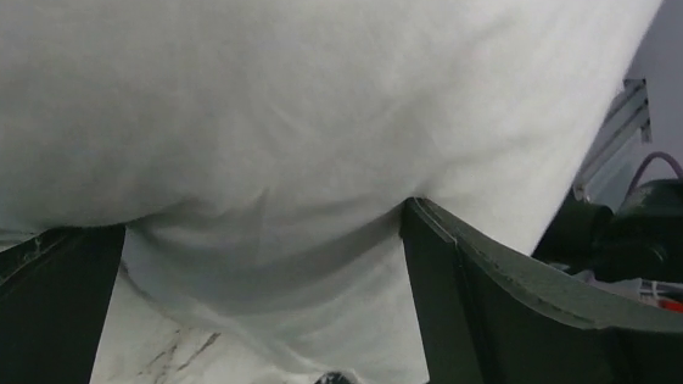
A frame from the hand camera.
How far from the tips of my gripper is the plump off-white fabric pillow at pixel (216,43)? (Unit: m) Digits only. 0.059
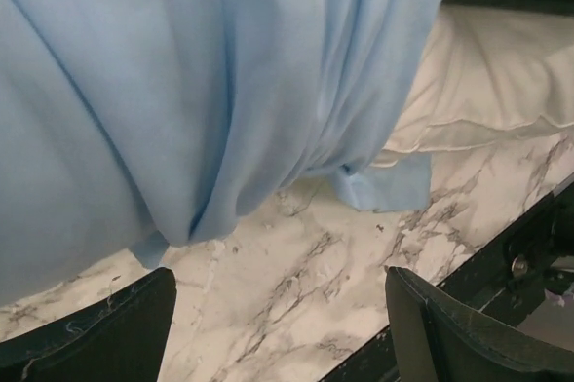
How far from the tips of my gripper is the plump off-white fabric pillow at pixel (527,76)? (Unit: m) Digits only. 0.203
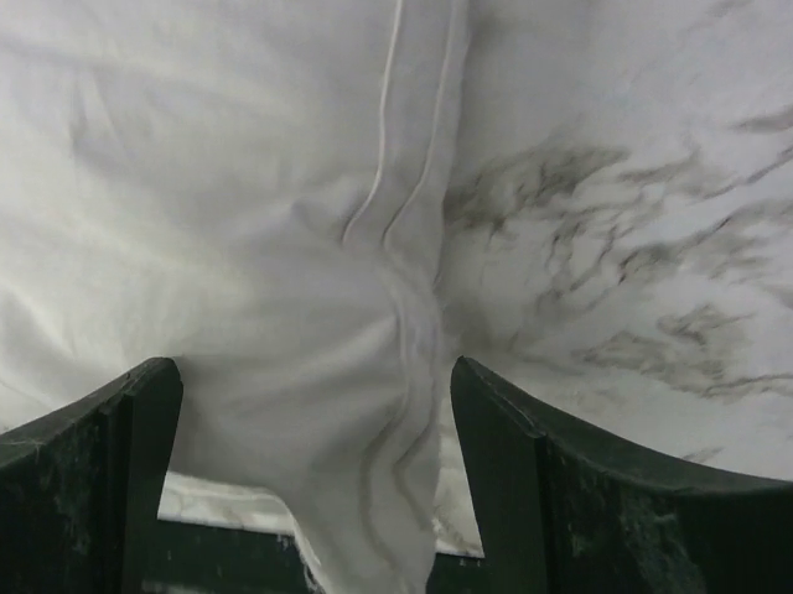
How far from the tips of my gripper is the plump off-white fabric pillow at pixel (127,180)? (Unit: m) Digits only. 0.075
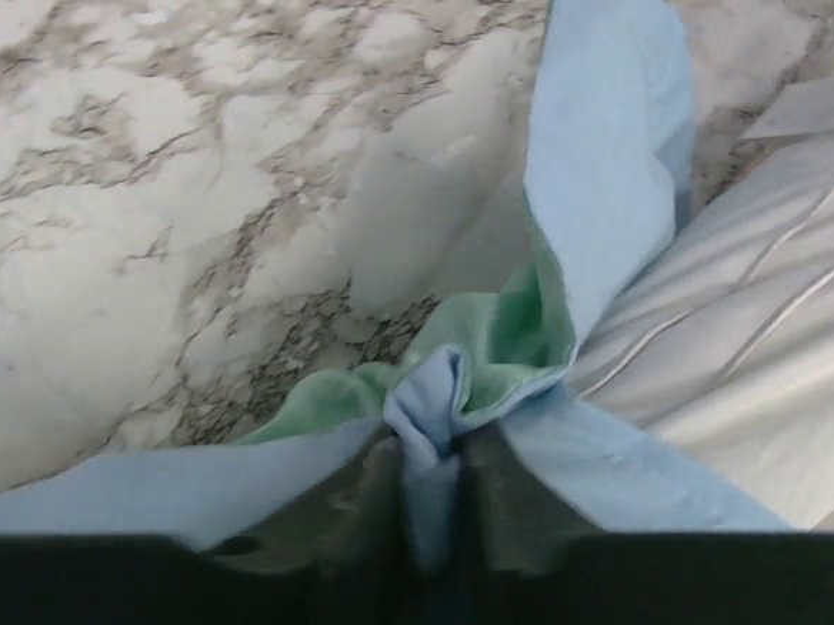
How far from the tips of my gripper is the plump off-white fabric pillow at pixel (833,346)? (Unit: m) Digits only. 0.117
